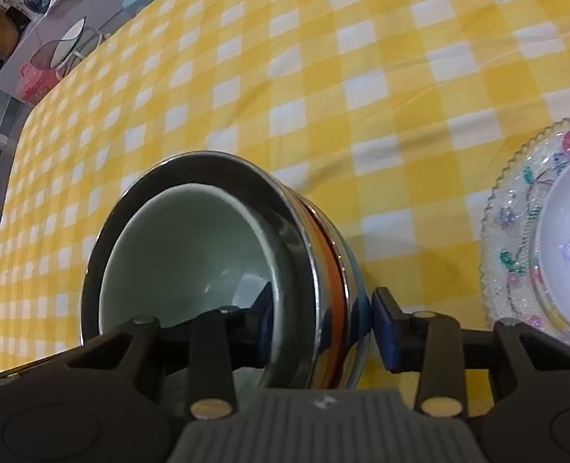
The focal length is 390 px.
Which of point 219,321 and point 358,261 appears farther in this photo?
point 358,261

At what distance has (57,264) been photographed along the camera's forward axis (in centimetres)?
43.9

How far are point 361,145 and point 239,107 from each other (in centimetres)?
12.5

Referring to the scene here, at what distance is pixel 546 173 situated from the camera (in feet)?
0.560

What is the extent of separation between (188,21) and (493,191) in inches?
16.07

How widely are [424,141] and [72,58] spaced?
1.777 meters

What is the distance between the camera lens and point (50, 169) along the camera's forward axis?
20.95 inches

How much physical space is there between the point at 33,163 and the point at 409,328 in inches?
27.88

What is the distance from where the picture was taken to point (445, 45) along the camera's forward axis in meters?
0.236

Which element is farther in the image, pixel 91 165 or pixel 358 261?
pixel 91 165

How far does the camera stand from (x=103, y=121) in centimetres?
46.4

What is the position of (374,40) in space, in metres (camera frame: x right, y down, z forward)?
(0.066, -0.145, 0.268)

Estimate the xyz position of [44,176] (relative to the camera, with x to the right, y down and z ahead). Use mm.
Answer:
(-384, -78, 537)

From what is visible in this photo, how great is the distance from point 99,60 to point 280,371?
2.049 ft

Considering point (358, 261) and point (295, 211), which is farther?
point (358, 261)

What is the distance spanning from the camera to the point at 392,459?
0.149 feet

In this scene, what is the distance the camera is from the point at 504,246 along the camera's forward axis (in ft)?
0.572

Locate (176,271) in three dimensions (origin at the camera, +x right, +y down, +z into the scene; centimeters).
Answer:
(-4.4, 1.6, 15.5)

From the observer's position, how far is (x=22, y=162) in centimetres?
64.0

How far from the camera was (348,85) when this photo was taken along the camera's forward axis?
26.9 cm

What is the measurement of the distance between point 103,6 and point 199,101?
178.8 cm

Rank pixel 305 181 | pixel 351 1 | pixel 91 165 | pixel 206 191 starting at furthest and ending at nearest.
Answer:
pixel 91 165
pixel 351 1
pixel 305 181
pixel 206 191

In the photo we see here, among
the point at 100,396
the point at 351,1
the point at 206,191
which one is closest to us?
the point at 100,396
